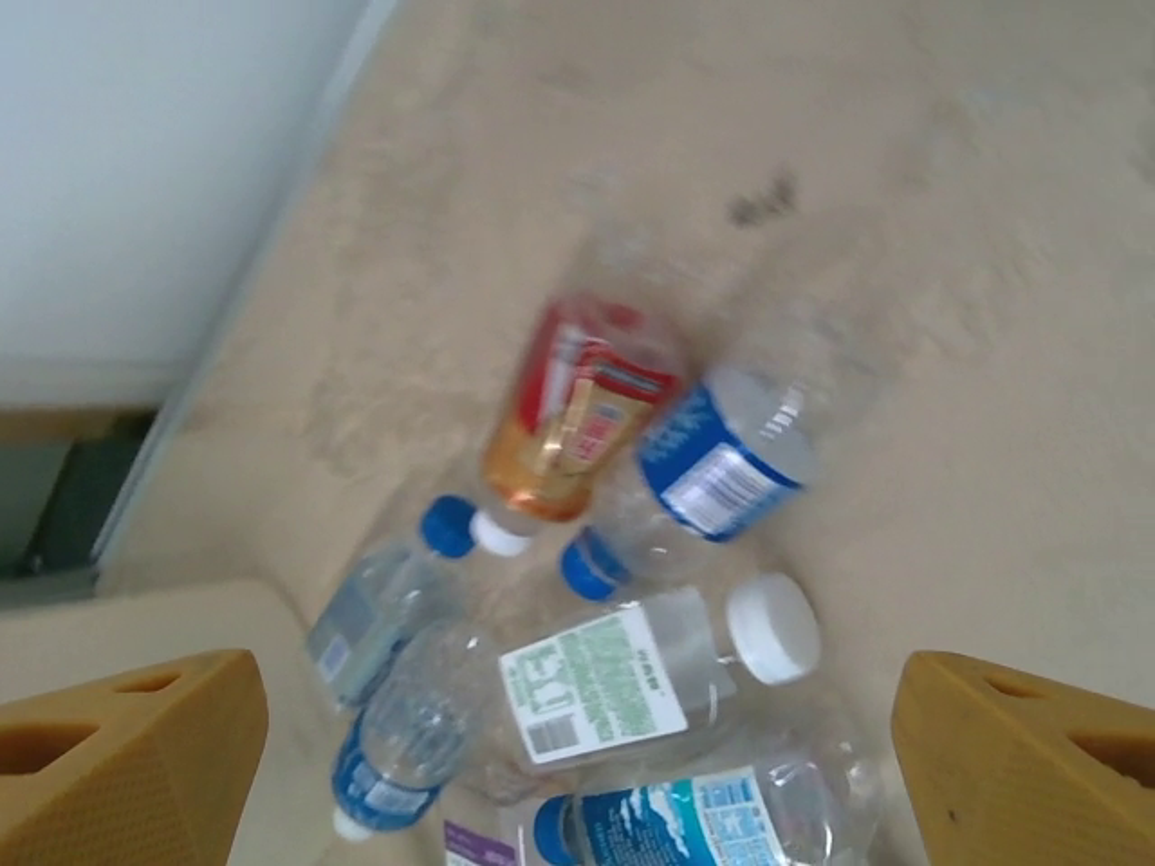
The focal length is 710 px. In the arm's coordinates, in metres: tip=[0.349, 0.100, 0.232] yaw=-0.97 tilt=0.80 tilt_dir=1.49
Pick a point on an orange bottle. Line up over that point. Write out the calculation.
Orange bottle: at (578, 406)
Going straight down, the gripper lands at: (946, 523)
Error right in the image ≈ -0.123 m
Error up in the image ≈ 0.043 m
Image right, in the arm's axes = (cos(yaw), sin(yaw)) = (cos(-0.97), sin(-0.97)) = (0.565, -0.825)
Image up, in the arm's axes = (-sin(yaw), cos(yaw)) = (0.825, 0.565)
Move = error right · image right + error up · image up = -0.123 · (0.565, -0.825) + 0.043 · (0.825, 0.565) = (-0.034, 0.126) m
New position = tip + move = (0.349, 0.100) + (-0.034, 0.126) = (0.315, 0.226) m
Length of the move = √((-0.034)² + 0.126²) = 0.131 m
Lined up before moving (within 0.02 m)? 0.131 ≥ 0.02, so no
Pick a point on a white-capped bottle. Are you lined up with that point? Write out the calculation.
White-capped bottle: at (621, 677)
Going straight down, the gripper lands at: (946, 523)
Error right in the image ≈ -0.117 m
Error up in the image ≈ -0.071 m
Image right, in the arm's axes = (cos(yaw), sin(yaw)) = (cos(-0.97), sin(-0.97)) = (0.565, -0.825)
Image up, in the arm's axes = (-sin(yaw), cos(yaw)) = (0.825, 0.565)
Move = error right · image right + error up · image up = -0.117 · (0.565, -0.825) + (-0.071) · (0.825, 0.565) = (-0.125, 0.056) m
New position = tip + move = (0.349, 0.100) + (-0.125, 0.056) = (0.224, 0.156) m
Length of the move = √((-0.125)² + 0.056²) = 0.137 m
Lined up (within 0.02 m)? 0.137 ≥ 0.02, so no
